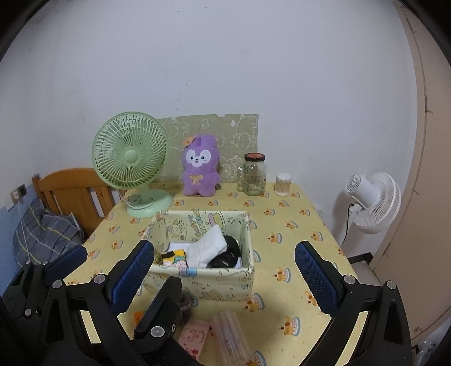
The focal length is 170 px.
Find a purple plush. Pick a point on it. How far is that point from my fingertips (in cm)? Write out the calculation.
Where the fingertips would meet: at (225, 240), depth ≈ 12.9 cm
Purple plush: at (201, 155), depth ≈ 59.6 cm
Forward = object depth - fingertip depth = 59.6 - 12.9 = 46.7 cm
Right of the fingertips ≈ -8.2 cm
Down from the fingertips ≈ -16.7 cm
Straight-line distance = √(forward² + right² + down²) = √(46.7² + (-8.2)² + (-16.7)²) = 50.3 cm
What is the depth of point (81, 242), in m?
0.708
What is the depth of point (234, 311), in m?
0.248
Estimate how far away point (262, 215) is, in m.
0.509
